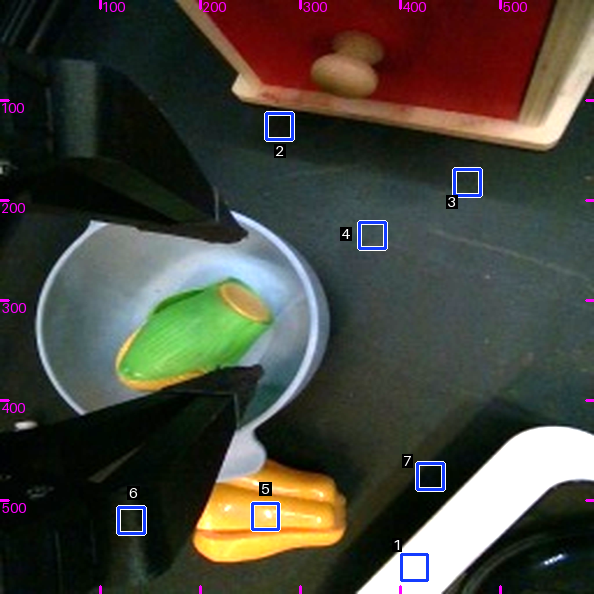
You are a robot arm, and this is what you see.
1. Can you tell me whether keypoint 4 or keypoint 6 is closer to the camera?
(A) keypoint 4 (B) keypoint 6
B
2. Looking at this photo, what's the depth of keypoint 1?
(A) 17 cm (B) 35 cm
A
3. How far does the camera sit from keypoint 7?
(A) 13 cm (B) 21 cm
B
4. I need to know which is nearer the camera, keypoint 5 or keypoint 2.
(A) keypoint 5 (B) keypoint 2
A
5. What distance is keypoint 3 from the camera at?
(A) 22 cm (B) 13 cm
A
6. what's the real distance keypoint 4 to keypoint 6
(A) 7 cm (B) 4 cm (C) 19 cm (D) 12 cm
C
